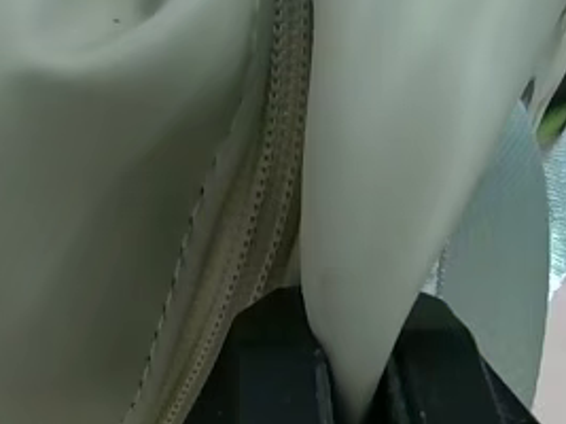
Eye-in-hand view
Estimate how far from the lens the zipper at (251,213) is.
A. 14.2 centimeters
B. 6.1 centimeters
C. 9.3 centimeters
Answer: C.
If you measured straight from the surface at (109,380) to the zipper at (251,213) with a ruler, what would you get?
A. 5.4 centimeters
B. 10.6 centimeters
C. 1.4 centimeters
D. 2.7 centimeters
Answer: D.
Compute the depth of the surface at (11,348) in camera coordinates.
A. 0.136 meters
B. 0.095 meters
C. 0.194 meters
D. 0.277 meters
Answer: B.
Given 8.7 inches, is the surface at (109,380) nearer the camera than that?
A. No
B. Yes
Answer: B.
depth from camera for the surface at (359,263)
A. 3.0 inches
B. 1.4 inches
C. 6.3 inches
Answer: A.
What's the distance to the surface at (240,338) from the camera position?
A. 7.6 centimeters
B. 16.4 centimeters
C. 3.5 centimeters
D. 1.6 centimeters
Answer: A.
